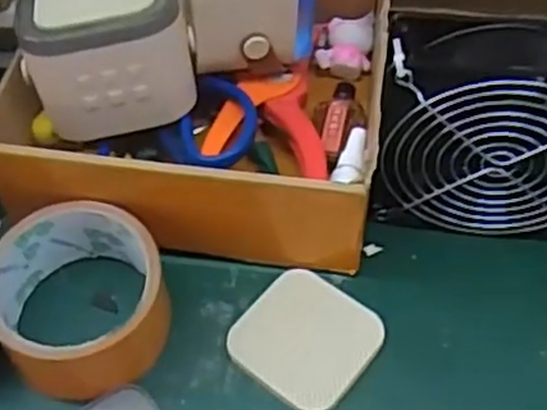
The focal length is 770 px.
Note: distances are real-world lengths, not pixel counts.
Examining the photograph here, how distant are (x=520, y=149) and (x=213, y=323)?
0.18 metres

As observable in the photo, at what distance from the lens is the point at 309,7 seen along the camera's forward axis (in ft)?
1.40

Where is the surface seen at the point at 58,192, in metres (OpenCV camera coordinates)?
(-0.117, -0.007, 0.416)

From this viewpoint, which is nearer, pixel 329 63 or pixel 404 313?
pixel 404 313

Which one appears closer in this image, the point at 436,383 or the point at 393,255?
the point at 436,383

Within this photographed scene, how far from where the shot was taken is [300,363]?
39.2cm

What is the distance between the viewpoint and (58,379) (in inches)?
15.13

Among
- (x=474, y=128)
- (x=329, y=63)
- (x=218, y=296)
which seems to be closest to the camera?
(x=474, y=128)

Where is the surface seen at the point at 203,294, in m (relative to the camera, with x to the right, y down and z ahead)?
(-0.038, 0.048, 0.418)

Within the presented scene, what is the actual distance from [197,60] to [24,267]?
14.9cm

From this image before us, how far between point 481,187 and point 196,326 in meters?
0.16

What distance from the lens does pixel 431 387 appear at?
389mm

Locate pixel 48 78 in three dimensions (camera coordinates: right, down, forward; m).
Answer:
(-0.120, -0.067, 0.406)

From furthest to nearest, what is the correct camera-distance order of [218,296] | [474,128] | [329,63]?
[329,63], [218,296], [474,128]

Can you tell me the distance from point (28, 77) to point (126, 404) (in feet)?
0.60

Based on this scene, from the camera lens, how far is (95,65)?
1.307 feet

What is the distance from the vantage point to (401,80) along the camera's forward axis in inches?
14.11

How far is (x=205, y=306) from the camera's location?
41.4 centimetres

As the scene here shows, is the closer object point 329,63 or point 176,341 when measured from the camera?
point 176,341

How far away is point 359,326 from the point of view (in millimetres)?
398

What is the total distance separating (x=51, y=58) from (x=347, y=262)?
188mm

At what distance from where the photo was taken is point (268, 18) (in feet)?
1.41
